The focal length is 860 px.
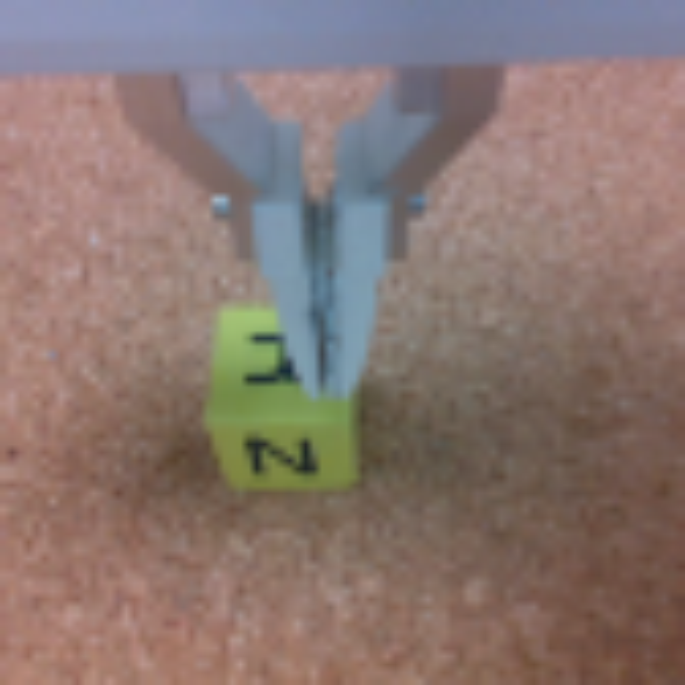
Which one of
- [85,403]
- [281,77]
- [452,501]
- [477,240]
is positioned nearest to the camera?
[452,501]

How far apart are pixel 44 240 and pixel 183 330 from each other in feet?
0.205

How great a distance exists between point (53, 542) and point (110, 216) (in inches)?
4.46

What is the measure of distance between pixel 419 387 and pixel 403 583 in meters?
0.056

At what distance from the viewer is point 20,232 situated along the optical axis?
285mm

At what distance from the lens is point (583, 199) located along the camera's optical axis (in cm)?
27.8

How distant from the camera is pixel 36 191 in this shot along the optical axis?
11.61 inches

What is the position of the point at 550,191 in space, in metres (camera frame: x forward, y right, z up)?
(0.281, 0.065, 0.050)

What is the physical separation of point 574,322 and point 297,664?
0.123 m

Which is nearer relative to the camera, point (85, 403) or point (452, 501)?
point (452, 501)

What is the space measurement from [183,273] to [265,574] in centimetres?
10.3

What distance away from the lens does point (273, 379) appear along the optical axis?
205mm

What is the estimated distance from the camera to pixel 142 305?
10.40 inches

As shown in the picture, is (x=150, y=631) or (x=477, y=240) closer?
(x=150, y=631)

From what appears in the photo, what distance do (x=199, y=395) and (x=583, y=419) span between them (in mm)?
107

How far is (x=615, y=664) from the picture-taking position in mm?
198

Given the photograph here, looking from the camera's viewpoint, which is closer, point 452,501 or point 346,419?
point 346,419

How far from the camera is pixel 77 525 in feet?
0.738

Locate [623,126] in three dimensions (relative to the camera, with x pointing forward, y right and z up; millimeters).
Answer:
(296, 93, 75)

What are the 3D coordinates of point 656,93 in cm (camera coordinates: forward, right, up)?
(30.4, 10.7, 8.8)

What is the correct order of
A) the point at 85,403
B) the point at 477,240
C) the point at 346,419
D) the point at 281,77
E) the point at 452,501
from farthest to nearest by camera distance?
the point at 281,77
the point at 477,240
the point at 85,403
the point at 452,501
the point at 346,419

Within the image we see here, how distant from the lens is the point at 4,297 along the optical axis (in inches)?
10.60

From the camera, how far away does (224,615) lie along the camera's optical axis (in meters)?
0.210
